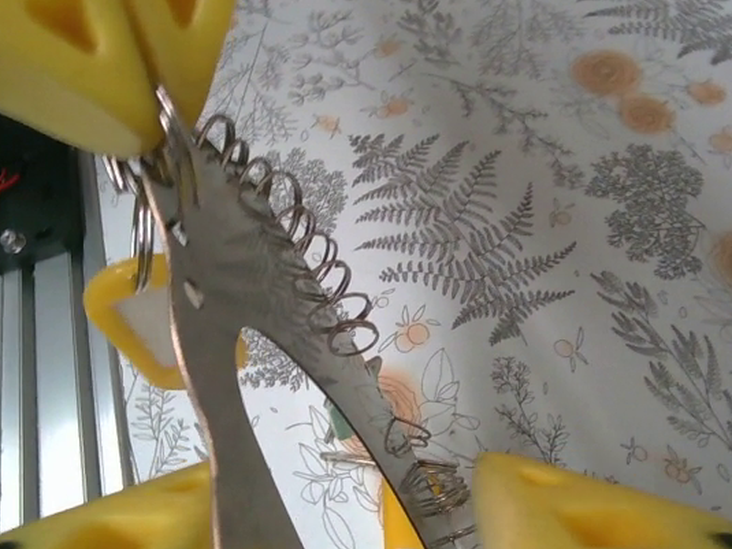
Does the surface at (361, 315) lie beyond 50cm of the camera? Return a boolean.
False
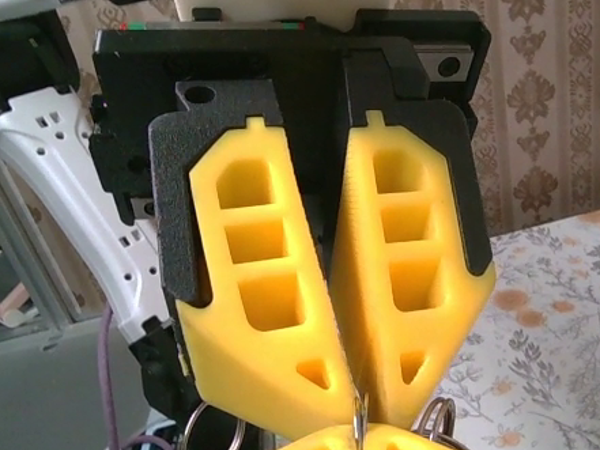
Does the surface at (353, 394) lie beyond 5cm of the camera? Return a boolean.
True
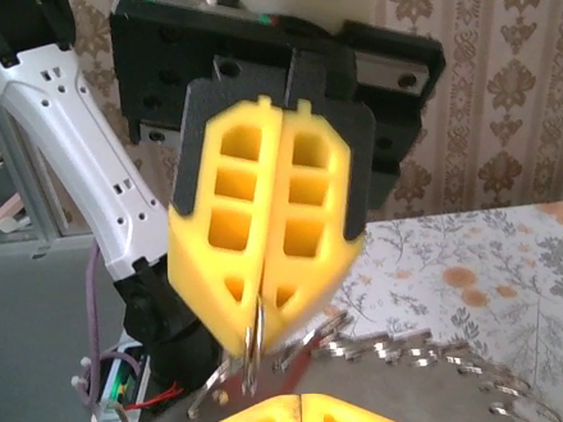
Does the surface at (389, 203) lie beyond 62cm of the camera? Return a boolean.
True
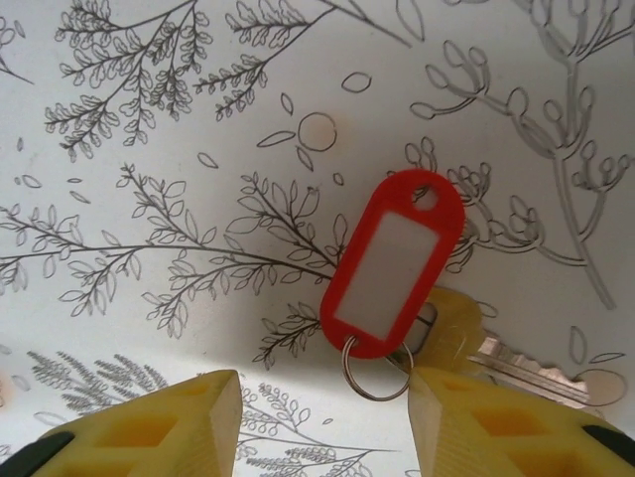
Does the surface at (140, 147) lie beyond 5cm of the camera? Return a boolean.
True
